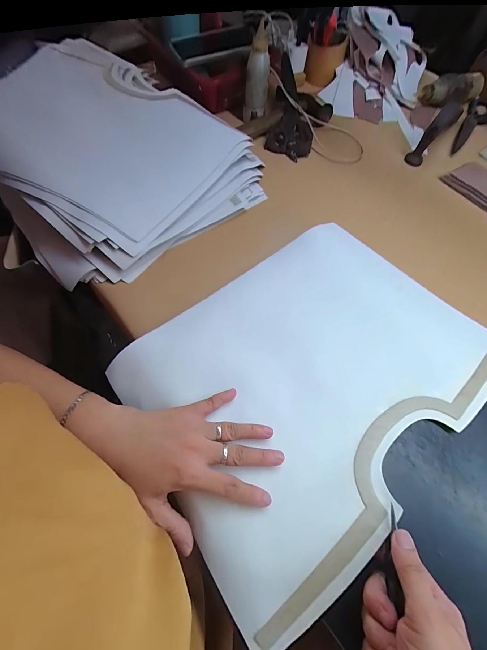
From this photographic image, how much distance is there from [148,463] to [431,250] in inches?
23.81

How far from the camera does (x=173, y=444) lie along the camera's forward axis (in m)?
0.25

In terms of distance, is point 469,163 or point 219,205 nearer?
point 219,205

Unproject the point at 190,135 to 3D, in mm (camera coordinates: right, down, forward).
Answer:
(-90, -319, 481)

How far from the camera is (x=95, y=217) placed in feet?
1.20

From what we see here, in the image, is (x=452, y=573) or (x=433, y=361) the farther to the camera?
(x=433, y=361)

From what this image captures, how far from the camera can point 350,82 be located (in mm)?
606

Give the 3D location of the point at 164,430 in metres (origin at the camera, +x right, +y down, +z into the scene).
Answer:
(-0.072, 0.097, 0.262)

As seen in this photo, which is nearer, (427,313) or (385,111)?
(427,313)

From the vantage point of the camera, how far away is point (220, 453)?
27.1cm

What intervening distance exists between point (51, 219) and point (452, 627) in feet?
1.81

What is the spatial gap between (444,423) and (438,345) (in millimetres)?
96

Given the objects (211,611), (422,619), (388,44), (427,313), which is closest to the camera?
(422,619)

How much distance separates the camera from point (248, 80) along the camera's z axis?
1.645 feet

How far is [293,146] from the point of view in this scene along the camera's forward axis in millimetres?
517

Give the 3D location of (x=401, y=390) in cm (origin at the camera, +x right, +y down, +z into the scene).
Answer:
(18.1, 7.5, 32.7)

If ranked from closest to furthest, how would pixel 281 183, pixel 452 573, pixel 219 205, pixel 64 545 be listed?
pixel 64 545 → pixel 452 573 → pixel 219 205 → pixel 281 183

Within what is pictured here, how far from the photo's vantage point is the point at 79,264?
38.6 cm

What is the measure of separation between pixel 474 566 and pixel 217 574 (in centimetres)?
23.2

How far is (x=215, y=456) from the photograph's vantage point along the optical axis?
26.9cm

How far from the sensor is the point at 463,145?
558 millimetres

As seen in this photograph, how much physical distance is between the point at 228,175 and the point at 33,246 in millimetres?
308

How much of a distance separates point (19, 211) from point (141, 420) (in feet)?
1.25
